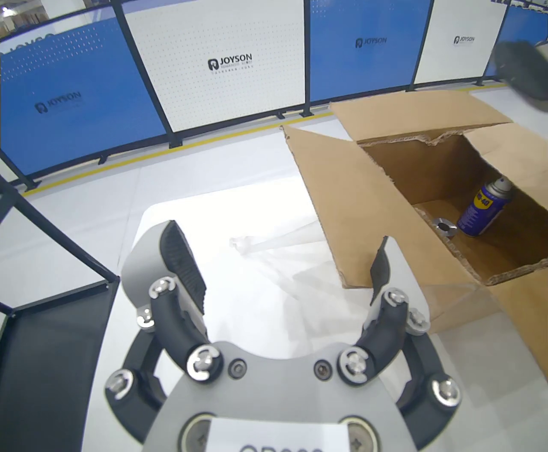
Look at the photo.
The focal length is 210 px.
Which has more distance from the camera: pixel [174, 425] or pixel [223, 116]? pixel [223, 116]
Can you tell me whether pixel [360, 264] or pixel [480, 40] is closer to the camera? pixel [360, 264]
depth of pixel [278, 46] approximately 1.81 meters
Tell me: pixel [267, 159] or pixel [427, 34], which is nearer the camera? pixel [267, 159]
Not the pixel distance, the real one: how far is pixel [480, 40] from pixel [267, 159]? approximately 3.28 meters
